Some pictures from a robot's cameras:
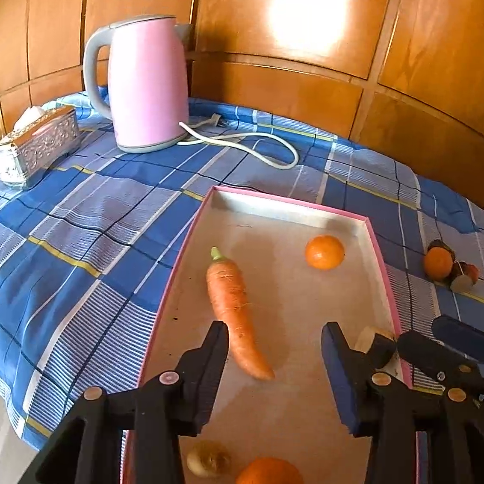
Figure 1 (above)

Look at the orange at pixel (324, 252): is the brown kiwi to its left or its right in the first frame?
left
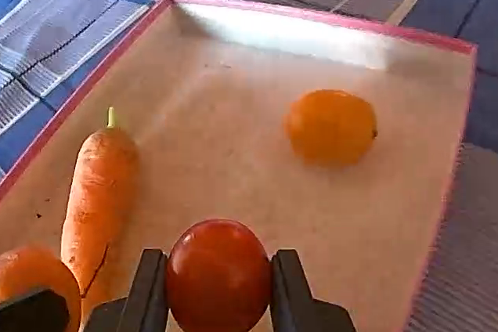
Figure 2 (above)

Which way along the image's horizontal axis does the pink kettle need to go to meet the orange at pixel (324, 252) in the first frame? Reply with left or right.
right
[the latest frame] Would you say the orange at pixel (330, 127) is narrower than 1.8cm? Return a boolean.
false
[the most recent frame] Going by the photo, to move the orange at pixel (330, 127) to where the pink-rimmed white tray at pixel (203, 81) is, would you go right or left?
left
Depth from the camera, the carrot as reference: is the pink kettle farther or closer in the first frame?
farther
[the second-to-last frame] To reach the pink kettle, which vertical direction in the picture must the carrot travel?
up
